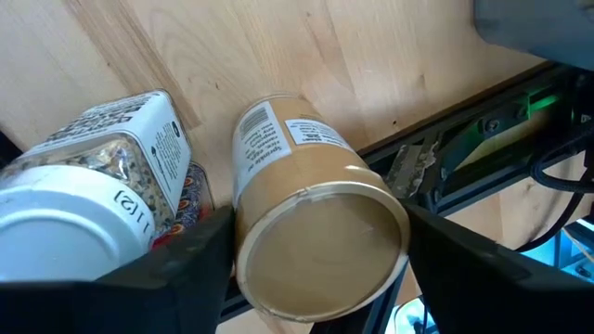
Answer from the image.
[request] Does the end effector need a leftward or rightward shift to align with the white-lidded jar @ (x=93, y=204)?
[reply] left
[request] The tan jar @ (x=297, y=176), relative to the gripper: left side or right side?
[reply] left
